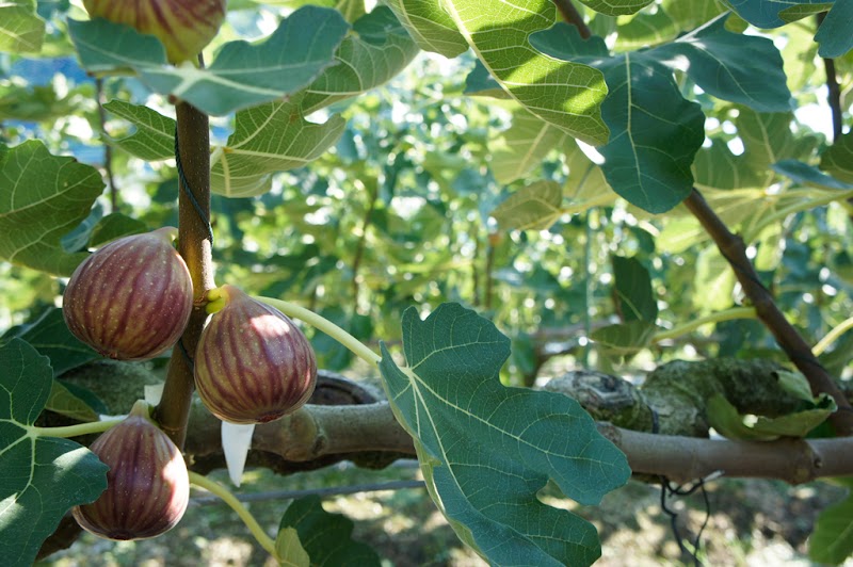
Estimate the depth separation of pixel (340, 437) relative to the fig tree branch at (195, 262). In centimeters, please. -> 18.7 cm
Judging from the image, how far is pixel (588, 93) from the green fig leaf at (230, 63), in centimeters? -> 21.7 cm
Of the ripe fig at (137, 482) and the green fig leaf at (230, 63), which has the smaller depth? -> The green fig leaf
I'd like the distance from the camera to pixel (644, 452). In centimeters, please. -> 78.2 cm
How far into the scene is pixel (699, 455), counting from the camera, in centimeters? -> 81.4 cm
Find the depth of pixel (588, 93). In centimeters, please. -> 58.4 cm
